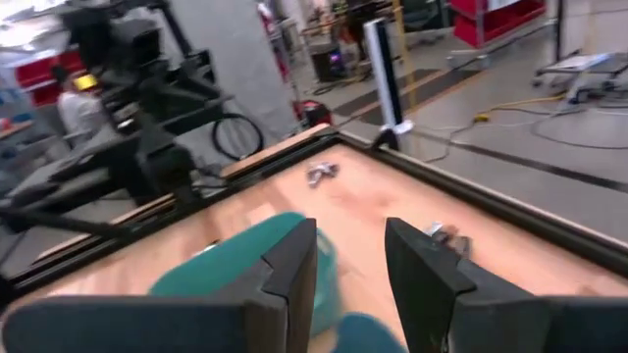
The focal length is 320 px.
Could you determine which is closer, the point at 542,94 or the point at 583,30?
the point at 542,94

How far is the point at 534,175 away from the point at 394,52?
1563mm

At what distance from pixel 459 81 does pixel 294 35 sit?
247.2cm

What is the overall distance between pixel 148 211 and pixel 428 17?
474.6 centimetres

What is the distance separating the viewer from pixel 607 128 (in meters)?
1.884

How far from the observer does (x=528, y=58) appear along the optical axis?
10.633 feet

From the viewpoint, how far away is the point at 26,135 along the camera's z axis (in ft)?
11.024

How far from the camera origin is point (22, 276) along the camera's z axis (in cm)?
61.7

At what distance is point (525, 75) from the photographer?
290.1cm

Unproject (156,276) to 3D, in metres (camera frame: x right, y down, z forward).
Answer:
(-0.266, 0.160, 0.523)

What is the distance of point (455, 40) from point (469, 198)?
15.656ft

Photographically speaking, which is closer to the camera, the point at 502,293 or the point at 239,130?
the point at 502,293

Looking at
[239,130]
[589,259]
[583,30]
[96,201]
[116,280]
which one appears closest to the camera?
[589,259]

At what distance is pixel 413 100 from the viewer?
10.550ft

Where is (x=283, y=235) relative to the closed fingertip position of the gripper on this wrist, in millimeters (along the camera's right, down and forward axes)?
(-56, 57, 315)

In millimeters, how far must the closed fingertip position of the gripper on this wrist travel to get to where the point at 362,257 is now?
325

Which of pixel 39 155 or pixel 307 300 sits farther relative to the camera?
pixel 39 155

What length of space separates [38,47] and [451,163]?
426.8 cm

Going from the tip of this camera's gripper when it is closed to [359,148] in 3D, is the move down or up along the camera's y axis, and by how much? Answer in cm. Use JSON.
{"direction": "up", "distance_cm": 8.5}

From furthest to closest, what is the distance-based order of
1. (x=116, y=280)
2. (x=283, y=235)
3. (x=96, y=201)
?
(x=96, y=201), (x=116, y=280), (x=283, y=235)

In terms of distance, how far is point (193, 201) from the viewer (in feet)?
2.235

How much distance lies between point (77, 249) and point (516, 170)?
6.641ft

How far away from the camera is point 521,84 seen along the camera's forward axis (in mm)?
2771

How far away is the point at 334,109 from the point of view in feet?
12.036

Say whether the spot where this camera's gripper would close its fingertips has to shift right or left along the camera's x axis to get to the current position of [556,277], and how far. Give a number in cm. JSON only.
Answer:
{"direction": "right", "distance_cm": 22.7}

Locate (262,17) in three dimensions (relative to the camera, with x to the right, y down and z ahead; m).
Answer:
(-0.363, -1.075, 2.103)

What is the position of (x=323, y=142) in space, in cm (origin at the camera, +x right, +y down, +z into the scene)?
(1.5, -8.8, 77.4)
